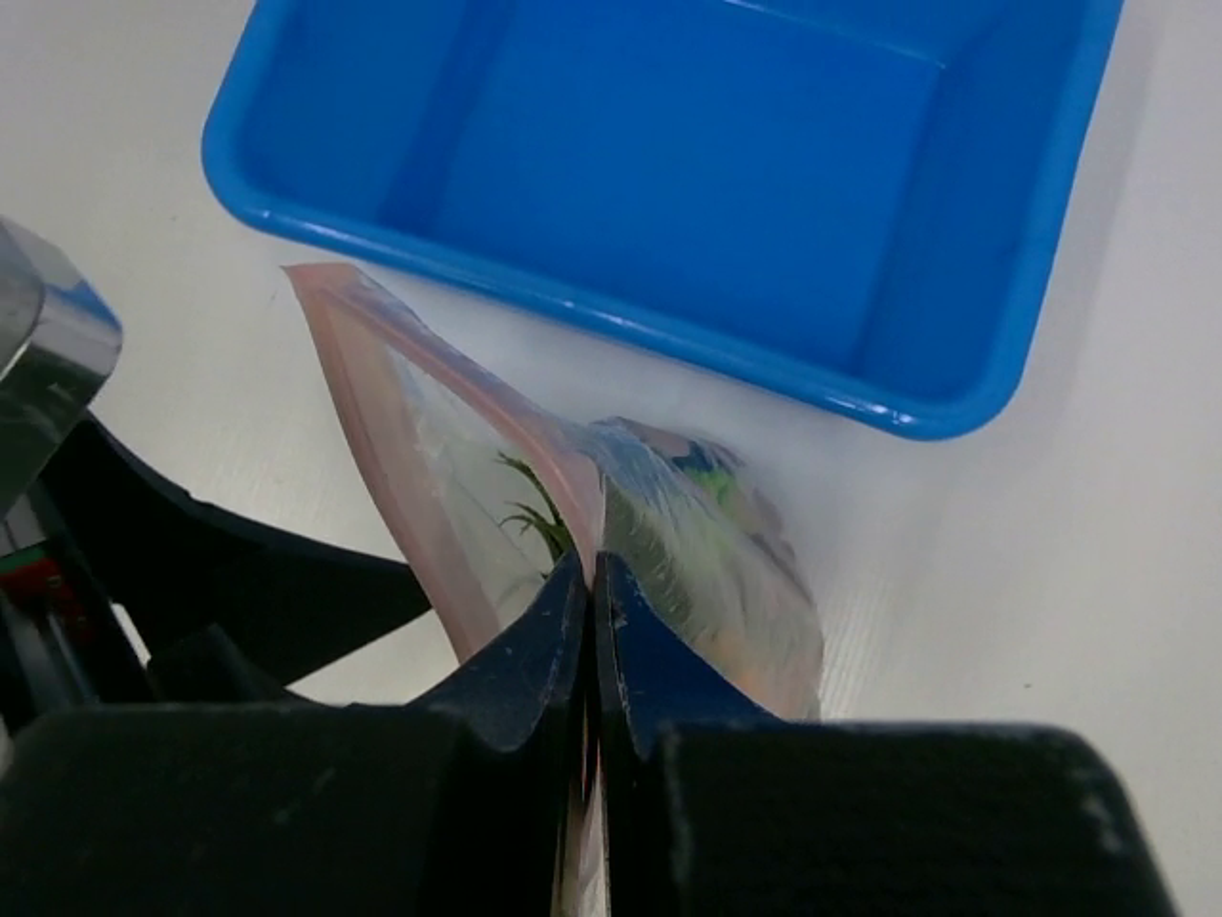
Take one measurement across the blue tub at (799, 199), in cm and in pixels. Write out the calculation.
Real span ≈ 38.0 cm
Opposite edges: (241, 219), (1062, 219)
Span in the image = 1062 - 241 = 821 px
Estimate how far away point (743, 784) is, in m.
0.032
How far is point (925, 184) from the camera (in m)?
0.455
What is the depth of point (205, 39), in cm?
49.5
